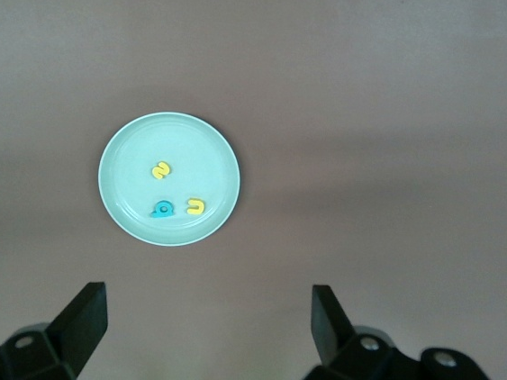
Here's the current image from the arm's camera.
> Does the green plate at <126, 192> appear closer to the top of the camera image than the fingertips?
Yes.
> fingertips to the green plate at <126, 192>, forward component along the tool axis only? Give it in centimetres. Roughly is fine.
About 35 cm.
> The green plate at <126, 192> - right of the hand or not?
No.
